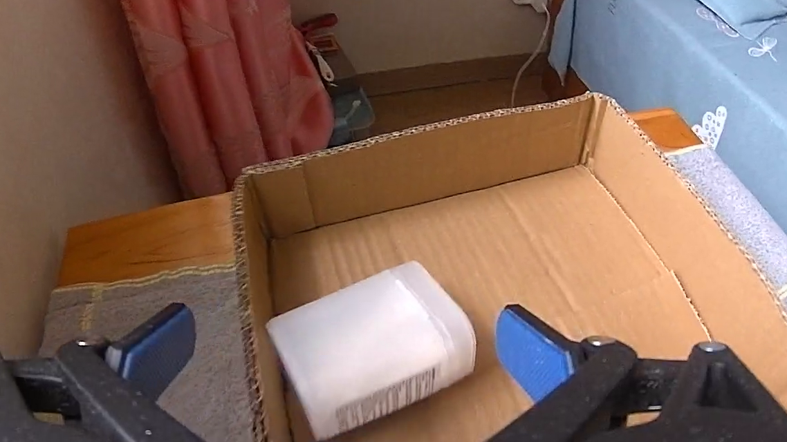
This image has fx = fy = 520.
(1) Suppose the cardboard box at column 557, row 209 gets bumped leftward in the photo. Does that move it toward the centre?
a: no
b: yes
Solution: b
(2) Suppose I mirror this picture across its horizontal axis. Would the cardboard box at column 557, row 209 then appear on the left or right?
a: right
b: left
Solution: a
